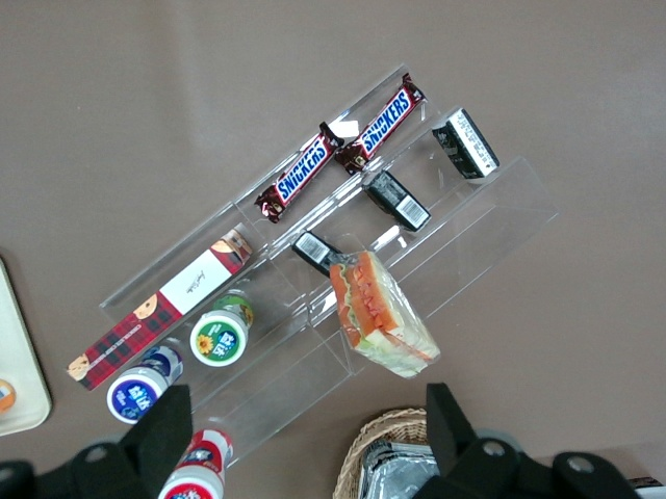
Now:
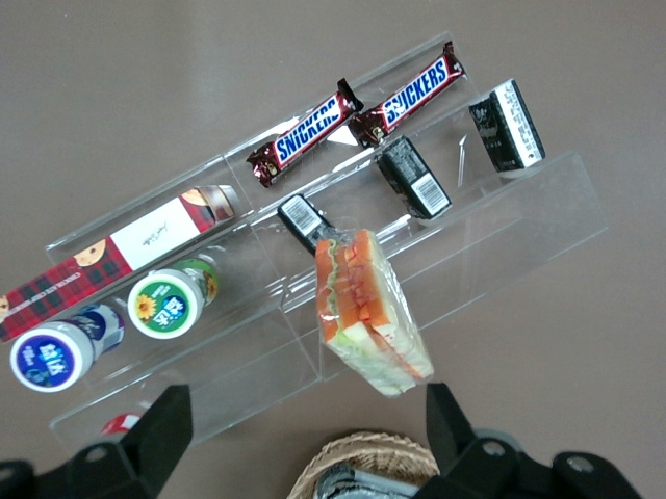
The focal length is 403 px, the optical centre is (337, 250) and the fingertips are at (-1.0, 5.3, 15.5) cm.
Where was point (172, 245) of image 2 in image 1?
[211, 289]
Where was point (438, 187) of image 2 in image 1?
[418, 205]
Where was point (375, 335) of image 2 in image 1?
[389, 336]
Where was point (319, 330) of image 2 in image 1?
[340, 332]
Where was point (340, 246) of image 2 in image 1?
[349, 268]
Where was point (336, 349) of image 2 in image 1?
[362, 352]
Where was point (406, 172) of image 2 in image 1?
[390, 198]
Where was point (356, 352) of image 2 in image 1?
[377, 351]
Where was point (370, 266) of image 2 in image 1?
[376, 283]
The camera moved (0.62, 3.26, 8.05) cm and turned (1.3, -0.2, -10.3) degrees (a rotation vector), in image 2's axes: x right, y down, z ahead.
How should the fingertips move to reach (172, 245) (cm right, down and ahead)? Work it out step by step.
Same point in image 1: (211, 289)
Lens distortion: small
Corrected for the turn = (211, 289) rotated by (-1.3, 0.2, 10.3) degrees = (207, 275)
Disparity in x = 207 − 172 = 35 px
Pixels from centre = 207 − 337 = -130 px
Depth = (focal length × move right − pixels from centre × move ahead) / disparity = (403 × 0.62 − (-130) × 8.05) / 35 = (249.86 − (-1046.5)) / 35 = 1296.36 / 35 = 37.0 cm
Right of the camera = (x − centre x) × depth / focal length = (172 − 337) × 37.0 / 403 = -15.1 cm
Down from the camera = (y − centre y) × depth / focal length = (245 − 250) × 37.0 / 403 = -0.5 cm
From the fingertips = (right, down, depth) − fingertips = (-15.1, -0.5, 37.0) − (-1.0, 5.3, 15.5) = (-14.1, -5.8, 21.5) cm
Between the fingers? no
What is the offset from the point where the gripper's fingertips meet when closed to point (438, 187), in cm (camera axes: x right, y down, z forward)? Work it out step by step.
Same point in image 1: (418, 205)
Lens distortion: small
Corrected for the turn = (418, 205) rotated by (-1.3, 0.2, 10.3) degrees = (425, 229)
Disparity in y = 229 − 187 = 42 px
Pixels from centre = 229 − 250 = -21 px
Depth = (focal length × move down − pixels from centre × move ahead) / disparity = (403 × 3.26 − (-21) × 8.05) / 42 = (1313.78 − (-169.05)) / 42 = 1482.83 / 42 = 35.3 cm
Right of the camera = (x − centre x) × depth / focal length = (438 − 337) × 35.3 / 403 = 8.8 cm
Down from the camera = (y − centre y) × depth / focal length = (187 − 250) × 35.3 / 403 = -5.5 cm
From the fingertips = (right, down, depth) − fingertips = (8.8, -5.5, 35.3) − (-1.0, 5.3, 15.5) = (9.8, -10.8, 19.8) cm
Between the fingers? no
